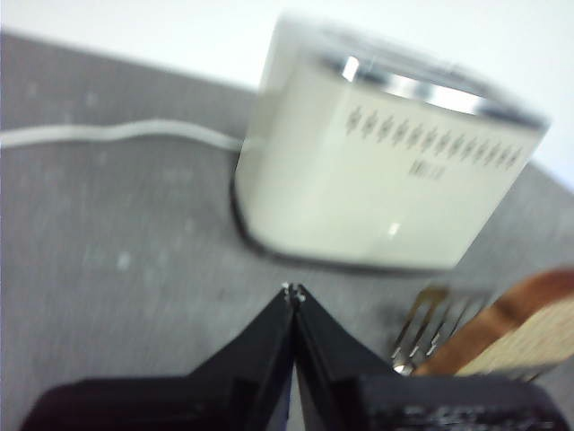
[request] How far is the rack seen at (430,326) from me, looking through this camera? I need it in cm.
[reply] It's about 37.4 centimeters away.
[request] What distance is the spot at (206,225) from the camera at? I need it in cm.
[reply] 38.8 centimeters.
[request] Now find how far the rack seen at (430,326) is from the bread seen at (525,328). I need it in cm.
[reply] Roughly 15.3 centimeters.
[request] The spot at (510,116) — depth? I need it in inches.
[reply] Close to 12.9 inches.
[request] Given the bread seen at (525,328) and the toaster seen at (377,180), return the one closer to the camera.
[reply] The bread is in front.
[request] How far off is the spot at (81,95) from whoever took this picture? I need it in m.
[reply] Depth: 0.525 meters.
